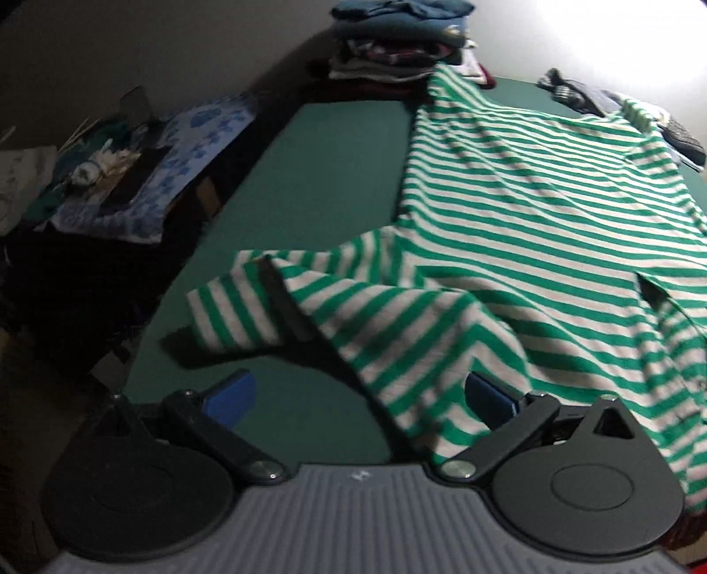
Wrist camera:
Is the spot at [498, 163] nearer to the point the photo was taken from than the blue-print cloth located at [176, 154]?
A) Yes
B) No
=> A
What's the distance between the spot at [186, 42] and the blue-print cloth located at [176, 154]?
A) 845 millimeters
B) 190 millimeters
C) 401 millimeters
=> C
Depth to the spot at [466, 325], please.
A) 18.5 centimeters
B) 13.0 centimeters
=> A
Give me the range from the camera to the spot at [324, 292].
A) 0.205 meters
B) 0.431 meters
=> A
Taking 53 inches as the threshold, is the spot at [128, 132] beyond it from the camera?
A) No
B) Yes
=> A
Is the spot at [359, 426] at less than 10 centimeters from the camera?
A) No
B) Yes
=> A
